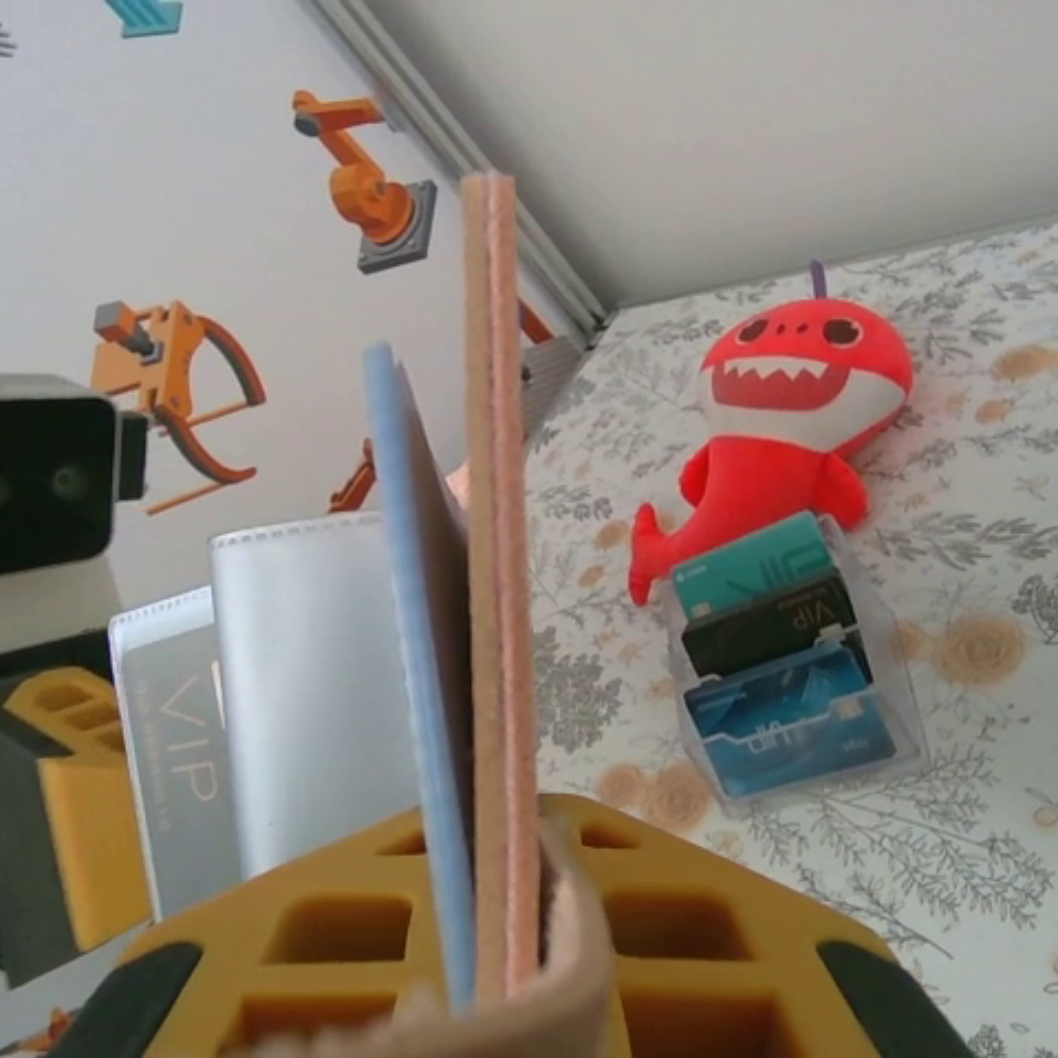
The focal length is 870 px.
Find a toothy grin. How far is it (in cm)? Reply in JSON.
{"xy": [779, 384], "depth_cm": 51.6}
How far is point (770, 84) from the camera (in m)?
0.677
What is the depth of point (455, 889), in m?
0.061
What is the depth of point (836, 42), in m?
0.620
